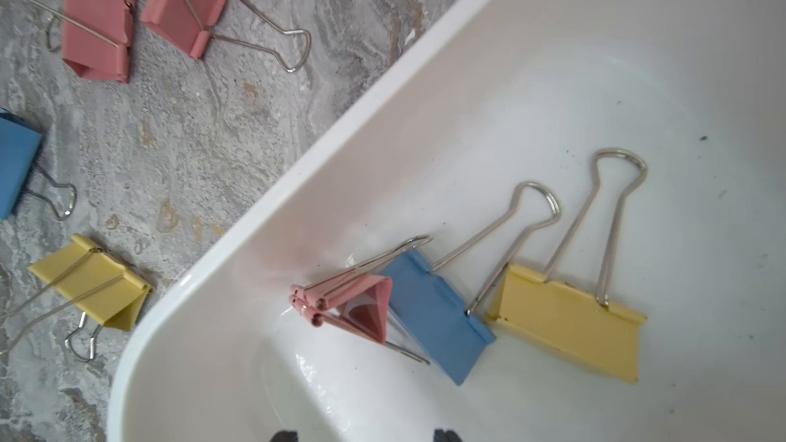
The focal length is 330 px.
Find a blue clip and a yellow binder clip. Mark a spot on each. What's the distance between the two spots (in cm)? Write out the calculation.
Blue clip: pixel (453, 335), depth ≈ 12.8 cm
Yellow binder clip: pixel (569, 319), depth ≈ 12.1 cm
Difference in the image plane ≈ 4.2 cm
Depth difference = 12.8 − 12.1 = 0.7 cm
Distance = √(difference in the image plane² + depth difference²) = √(4.2² + 0.7²) = 4.3 cm
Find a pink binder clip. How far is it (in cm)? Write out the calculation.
Position in the image: (184, 6)
Edges: (145, 7), (305, 29)
Span in the image = √((305 − 145)² + (29 − 7)²) = 162 px
Actual span ≈ 7.1 cm
Depth = focal length × actual span / span in the image = 330 × 7.1 / 162 = 14.5 cm
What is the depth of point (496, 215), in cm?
13.6
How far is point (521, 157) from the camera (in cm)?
13.4
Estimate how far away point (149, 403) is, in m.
0.10
